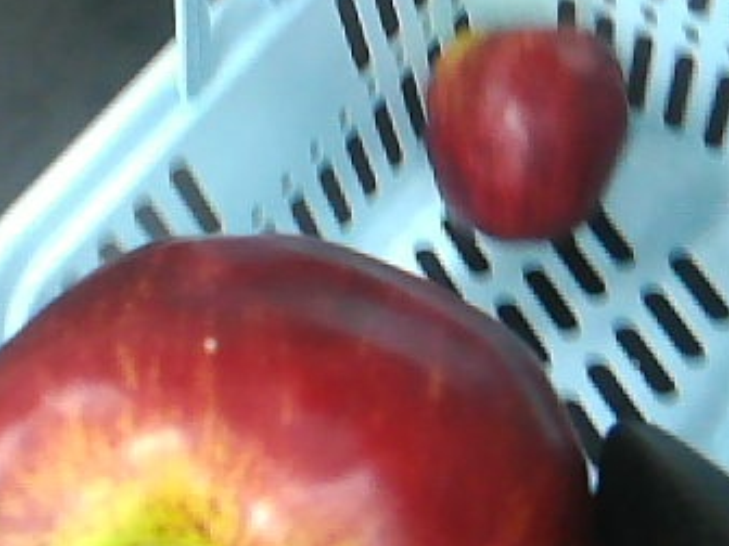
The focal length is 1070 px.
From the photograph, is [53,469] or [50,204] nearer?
[53,469]

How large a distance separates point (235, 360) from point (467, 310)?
0.03 meters

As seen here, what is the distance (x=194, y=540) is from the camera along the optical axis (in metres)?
0.09

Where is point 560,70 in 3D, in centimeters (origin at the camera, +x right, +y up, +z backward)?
(6.9, 7.1, -38.6)

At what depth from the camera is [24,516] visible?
0.10m

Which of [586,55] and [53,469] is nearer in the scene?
[53,469]

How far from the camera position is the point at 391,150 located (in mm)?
439

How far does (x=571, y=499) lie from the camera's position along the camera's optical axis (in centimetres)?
11.0

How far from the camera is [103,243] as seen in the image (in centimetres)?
33.3

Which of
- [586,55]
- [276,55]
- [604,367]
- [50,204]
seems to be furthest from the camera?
[604,367]

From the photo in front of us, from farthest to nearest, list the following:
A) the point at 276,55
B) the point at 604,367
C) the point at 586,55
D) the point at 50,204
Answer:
the point at 604,367 > the point at 586,55 > the point at 276,55 > the point at 50,204

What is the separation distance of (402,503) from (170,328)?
26mm

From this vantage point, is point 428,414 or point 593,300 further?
point 593,300

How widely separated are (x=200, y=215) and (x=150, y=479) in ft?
0.94

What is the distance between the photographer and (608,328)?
44.1cm

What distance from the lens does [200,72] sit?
32.3 centimetres

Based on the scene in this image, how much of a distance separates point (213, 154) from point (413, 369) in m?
0.25

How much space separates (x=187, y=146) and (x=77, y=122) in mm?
220

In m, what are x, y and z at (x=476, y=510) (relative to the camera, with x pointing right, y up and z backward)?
(0.010, -0.021, -0.098)

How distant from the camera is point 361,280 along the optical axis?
11.2 centimetres

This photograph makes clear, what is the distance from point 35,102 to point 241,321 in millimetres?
482

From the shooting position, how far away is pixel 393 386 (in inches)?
3.92

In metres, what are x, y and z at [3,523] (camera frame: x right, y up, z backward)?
(-0.032, -0.022, -0.095)
